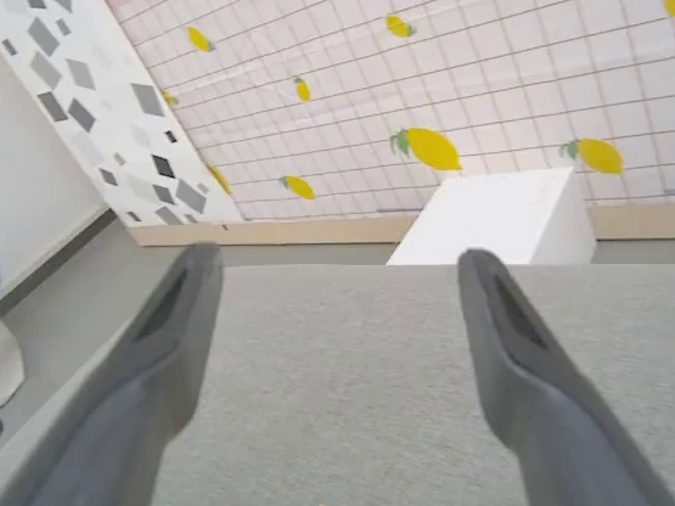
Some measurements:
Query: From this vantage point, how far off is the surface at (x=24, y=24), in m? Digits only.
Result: 1.365
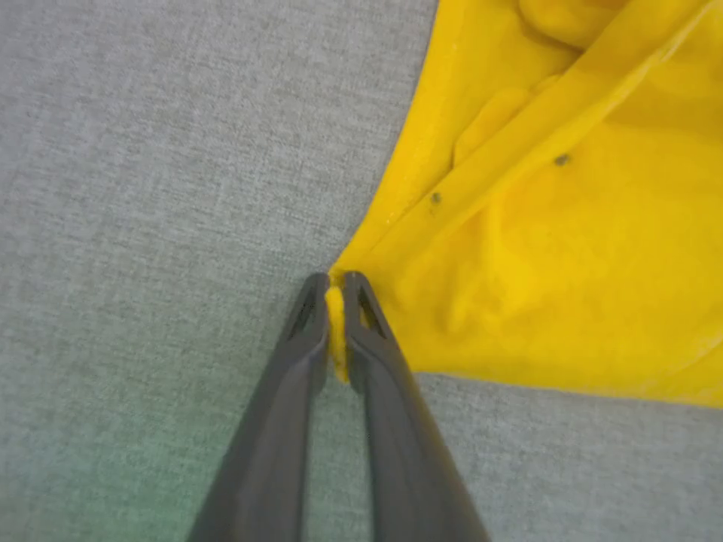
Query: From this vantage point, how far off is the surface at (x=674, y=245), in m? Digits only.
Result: 0.121
